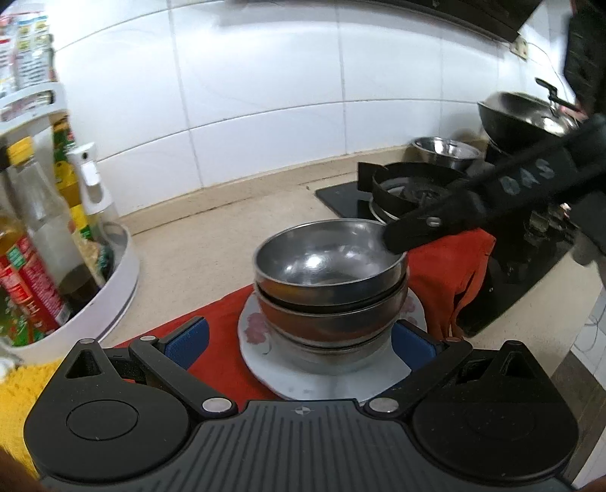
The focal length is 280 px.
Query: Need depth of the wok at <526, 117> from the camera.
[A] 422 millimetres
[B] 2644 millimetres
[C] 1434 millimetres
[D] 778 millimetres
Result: A
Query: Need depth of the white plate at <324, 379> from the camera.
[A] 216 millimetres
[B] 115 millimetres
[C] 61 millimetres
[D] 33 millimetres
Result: A
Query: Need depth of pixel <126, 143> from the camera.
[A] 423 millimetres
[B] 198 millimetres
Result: A
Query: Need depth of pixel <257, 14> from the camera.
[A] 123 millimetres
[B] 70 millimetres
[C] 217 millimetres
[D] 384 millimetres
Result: D
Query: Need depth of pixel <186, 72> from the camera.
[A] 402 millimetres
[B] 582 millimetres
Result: A
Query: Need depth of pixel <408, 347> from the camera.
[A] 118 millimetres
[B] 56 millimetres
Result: A
